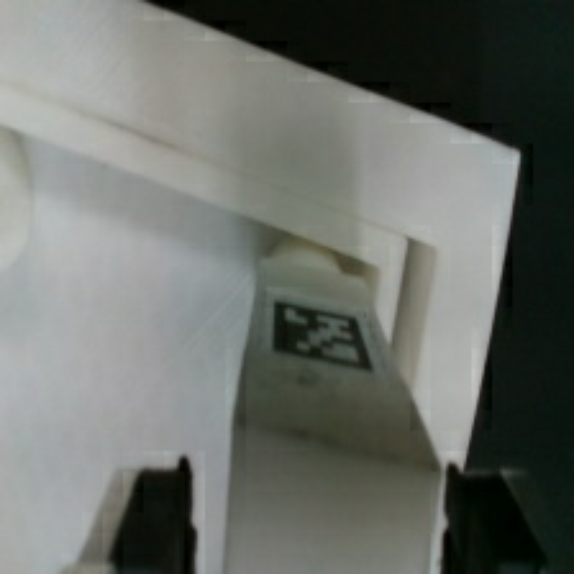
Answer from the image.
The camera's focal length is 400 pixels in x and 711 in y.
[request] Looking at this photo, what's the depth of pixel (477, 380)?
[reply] I'd estimate 12.8 centimetres.
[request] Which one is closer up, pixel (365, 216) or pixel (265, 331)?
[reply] pixel (265, 331)
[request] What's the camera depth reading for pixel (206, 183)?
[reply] About 11.8 centimetres from the camera.
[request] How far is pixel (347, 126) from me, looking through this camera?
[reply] Estimated at 11.7 centimetres.
